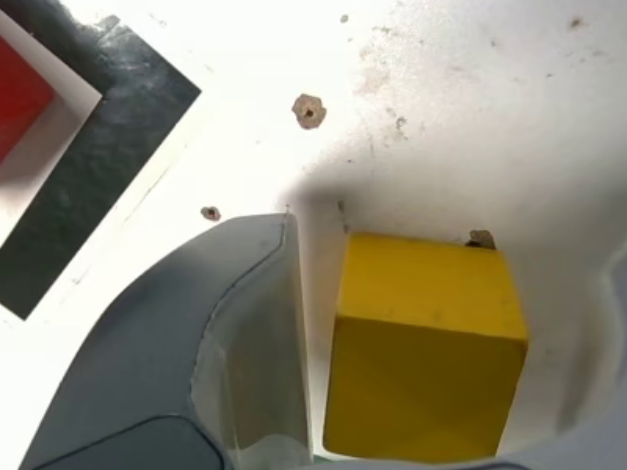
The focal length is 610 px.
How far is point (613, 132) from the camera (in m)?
0.139
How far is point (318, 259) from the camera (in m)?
0.167
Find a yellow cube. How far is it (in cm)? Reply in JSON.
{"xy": [424, 348], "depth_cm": 12.5}
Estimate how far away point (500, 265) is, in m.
0.150
